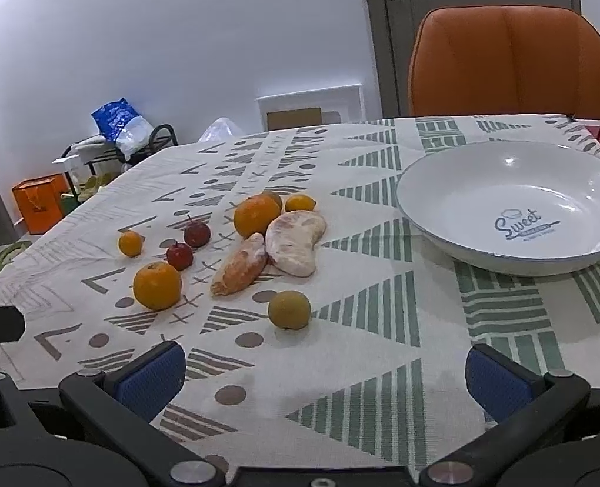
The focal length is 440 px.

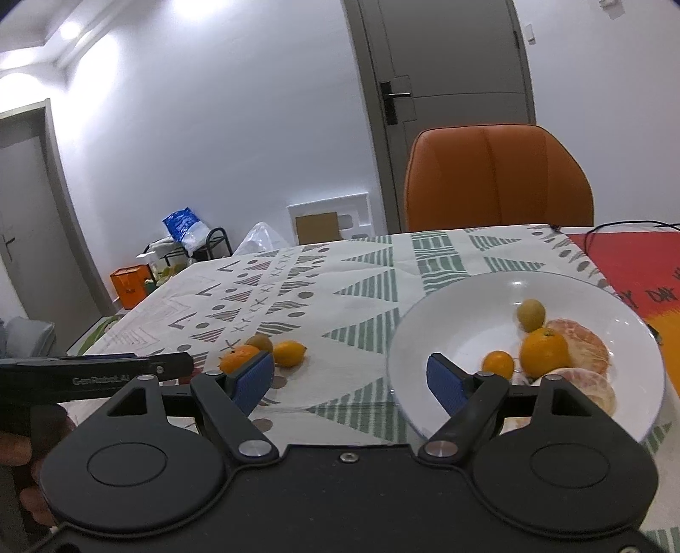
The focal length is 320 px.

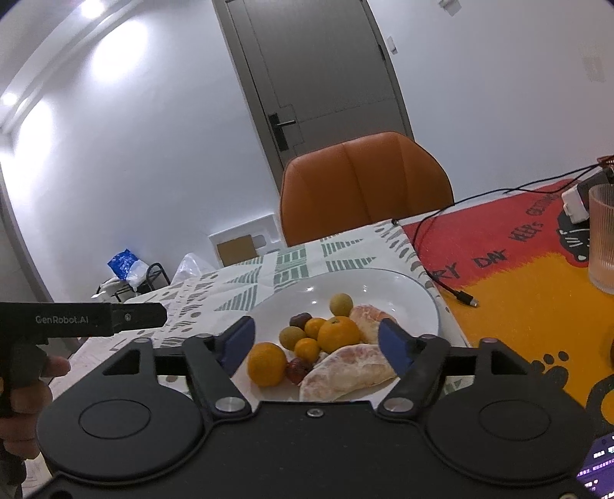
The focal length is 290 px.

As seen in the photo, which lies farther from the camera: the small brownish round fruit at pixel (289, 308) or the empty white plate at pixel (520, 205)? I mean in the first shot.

Comparing the empty white plate at pixel (520, 205) and the small brownish round fruit at pixel (289, 308), the more distant object is the empty white plate.

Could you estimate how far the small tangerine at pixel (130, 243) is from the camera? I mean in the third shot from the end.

The depth of the small tangerine at pixel (130, 243) is 0.421 meters.

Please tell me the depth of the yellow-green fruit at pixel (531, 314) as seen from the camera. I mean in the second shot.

The estimated depth of the yellow-green fruit at pixel (531, 314) from the camera is 0.238 meters.

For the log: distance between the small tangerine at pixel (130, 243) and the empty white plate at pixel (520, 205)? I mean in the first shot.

The distance separating the small tangerine at pixel (130, 243) and the empty white plate at pixel (520, 205) is roughly 0.374 meters.

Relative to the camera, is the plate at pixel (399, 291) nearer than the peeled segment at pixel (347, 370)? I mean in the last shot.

no

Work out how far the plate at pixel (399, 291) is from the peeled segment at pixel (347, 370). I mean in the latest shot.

The actual distance between the plate at pixel (399, 291) and the peeled segment at pixel (347, 370) is close to 0.102 meters.

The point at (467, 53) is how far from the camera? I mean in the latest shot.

Looking through the camera, the point at (467, 53) is about 0.716 meters away.

